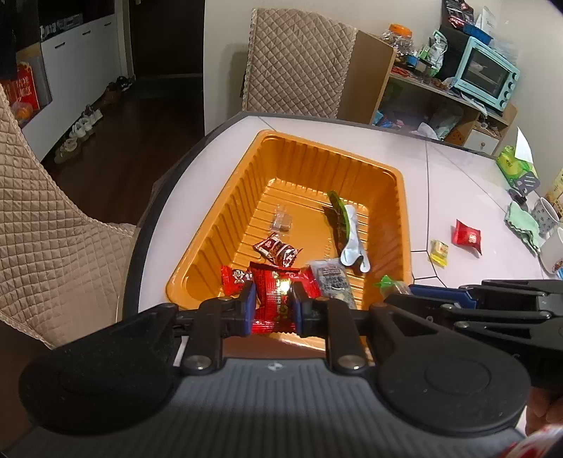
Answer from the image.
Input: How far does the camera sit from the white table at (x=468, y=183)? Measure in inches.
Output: 19.6 in.
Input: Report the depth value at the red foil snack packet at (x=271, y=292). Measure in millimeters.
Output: 153 mm.
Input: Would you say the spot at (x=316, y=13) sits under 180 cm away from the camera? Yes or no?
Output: Yes.
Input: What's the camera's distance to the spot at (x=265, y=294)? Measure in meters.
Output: 0.152 m.
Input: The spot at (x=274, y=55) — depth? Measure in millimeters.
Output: 922 mm.
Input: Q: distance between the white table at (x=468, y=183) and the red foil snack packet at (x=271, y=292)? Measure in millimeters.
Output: 595 mm.
